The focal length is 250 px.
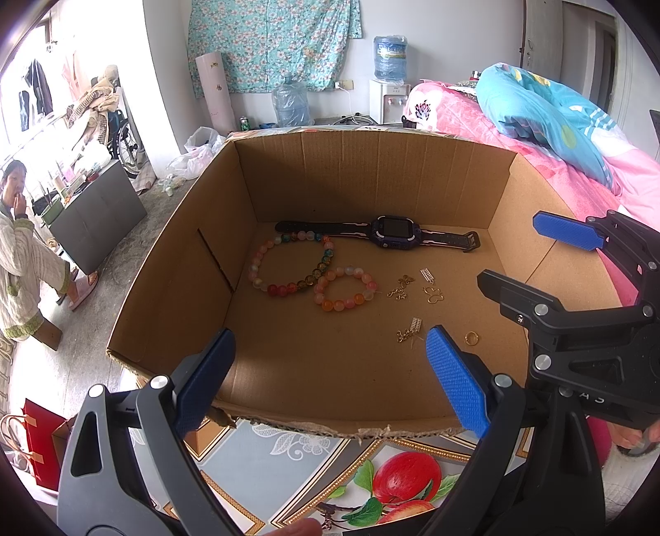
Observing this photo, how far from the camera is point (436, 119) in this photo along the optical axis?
677 mm

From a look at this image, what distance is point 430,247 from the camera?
28.1 centimetres

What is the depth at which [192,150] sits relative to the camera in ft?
4.757

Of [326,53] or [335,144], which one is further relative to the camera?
[326,53]

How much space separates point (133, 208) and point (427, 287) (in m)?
1.583

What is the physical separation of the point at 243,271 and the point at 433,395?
228 mm

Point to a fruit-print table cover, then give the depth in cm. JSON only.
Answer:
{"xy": [313, 461], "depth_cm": 15.6}

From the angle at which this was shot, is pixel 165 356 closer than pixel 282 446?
Yes

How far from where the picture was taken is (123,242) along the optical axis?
42.98 inches

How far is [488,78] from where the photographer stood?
0.418 metres

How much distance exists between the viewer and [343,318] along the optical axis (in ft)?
0.761

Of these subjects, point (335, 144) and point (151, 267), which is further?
point (335, 144)

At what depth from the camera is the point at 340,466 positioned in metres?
0.152

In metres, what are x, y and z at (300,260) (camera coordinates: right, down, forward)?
(-0.036, -0.003, 0.277)

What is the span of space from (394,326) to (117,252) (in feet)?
4.922

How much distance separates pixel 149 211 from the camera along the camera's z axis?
125.0 centimetres

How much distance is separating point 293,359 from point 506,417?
18.5 cm

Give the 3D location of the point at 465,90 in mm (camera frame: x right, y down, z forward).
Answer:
(448, -587, 628)
